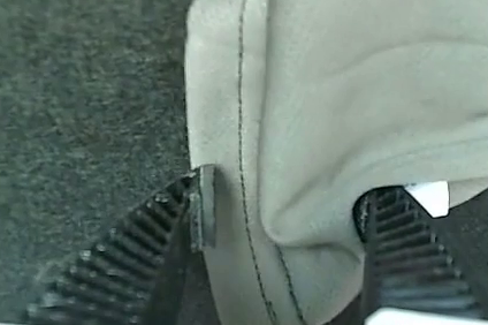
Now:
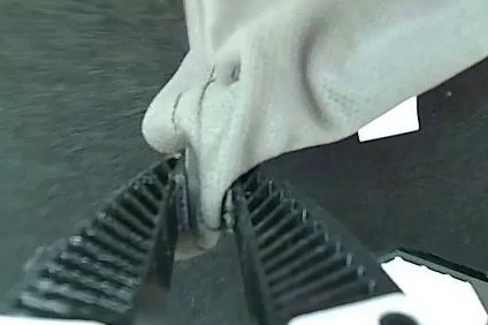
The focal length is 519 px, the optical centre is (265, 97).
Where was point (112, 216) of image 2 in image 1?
on the gripper
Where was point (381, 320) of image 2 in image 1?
on the gripper
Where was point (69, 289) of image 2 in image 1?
on the gripper
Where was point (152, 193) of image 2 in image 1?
on the gripper
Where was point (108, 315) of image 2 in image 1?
on the gripper
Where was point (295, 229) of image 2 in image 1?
on the gripper
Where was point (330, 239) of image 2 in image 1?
on the gripper
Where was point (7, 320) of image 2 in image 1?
on the gripper
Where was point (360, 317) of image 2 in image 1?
on the gripper
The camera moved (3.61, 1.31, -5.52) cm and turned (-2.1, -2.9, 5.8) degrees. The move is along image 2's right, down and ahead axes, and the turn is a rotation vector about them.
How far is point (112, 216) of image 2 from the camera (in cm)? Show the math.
Same point in image 1: it moves with the camera, so can't triangulate
Estimated depth ~ 10.7 cm
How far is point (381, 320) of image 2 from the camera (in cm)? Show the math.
Same point in image 1: it moves with the camera, so can't triangulate
Estimated depth ~ 7.9 cm
